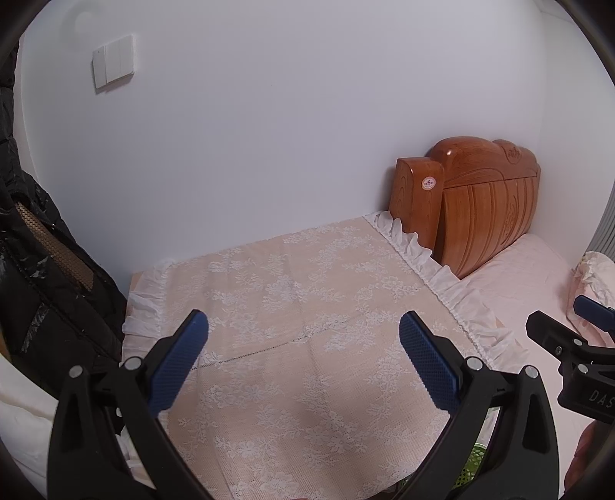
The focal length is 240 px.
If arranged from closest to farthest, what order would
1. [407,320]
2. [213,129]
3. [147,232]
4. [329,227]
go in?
[407,320] → [213,129] → [147,232] → [329,227]

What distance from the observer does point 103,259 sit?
44.5 cm

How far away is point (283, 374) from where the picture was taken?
0.336 meters

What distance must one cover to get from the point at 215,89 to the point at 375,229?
0.525m

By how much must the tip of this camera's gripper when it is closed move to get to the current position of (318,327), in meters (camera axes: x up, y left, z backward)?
(-0.101, -0.027, -0.276)

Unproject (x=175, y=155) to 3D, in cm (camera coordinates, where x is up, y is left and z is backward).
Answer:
(19.3, 25.8, -40.2)

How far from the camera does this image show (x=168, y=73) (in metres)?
0.294

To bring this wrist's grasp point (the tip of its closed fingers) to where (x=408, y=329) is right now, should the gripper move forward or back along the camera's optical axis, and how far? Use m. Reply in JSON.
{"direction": "back", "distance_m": 0.027}

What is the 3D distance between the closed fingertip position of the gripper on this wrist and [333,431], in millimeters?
258

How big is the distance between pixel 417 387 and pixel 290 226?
47.1 centimetres

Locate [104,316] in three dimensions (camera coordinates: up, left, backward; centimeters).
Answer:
(-11.4, 34.4, -29.1)

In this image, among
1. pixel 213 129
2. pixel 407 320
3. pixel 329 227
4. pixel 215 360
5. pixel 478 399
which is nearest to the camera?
pixel 478 399

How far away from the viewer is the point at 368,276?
499 millimetres

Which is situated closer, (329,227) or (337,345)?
(337,345)

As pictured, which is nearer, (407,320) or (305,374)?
(407,320)

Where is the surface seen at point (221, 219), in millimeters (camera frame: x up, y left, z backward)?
(72, 190, -526)

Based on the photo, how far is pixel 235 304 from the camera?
0.444 m

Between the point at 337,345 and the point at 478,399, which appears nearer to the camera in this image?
the point at 478,399

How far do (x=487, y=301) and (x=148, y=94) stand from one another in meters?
1.273

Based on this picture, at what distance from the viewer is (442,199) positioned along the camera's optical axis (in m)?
0.602

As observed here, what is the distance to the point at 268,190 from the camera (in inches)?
20.89

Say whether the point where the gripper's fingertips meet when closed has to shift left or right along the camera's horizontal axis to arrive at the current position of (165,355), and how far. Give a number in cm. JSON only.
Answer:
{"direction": "left", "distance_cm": 5.3}

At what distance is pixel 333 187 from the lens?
1.927 ft

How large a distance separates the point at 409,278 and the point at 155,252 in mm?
600

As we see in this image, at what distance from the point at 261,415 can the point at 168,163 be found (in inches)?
19.14

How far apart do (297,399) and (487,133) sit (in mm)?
1114

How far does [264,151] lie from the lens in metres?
0.472
